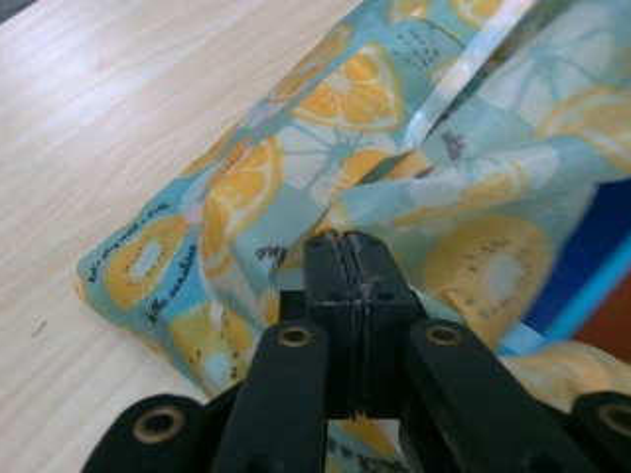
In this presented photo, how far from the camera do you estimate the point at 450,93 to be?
15.0cm

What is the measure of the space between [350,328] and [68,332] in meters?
0.173

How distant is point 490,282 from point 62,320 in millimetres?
190

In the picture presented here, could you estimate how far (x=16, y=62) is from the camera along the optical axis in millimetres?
266

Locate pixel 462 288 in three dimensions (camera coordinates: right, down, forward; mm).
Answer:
(43, 15, 126)

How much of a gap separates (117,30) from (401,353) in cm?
28.4

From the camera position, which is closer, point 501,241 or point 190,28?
point 501,241

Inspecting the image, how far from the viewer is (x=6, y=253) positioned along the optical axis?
0.709ft

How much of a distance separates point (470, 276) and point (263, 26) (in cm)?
20.9

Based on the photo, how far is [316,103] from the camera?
149mm

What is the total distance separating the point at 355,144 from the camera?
0.147 metres

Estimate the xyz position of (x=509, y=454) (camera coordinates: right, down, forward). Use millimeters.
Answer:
(22, 24, 48)

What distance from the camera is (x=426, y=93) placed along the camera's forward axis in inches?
5.98

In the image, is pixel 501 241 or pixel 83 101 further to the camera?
pixel 83 101

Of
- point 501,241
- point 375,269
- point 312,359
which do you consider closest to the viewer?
point 312,359

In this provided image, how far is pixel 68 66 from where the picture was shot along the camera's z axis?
26.2 cm

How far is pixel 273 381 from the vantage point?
61 millimetres
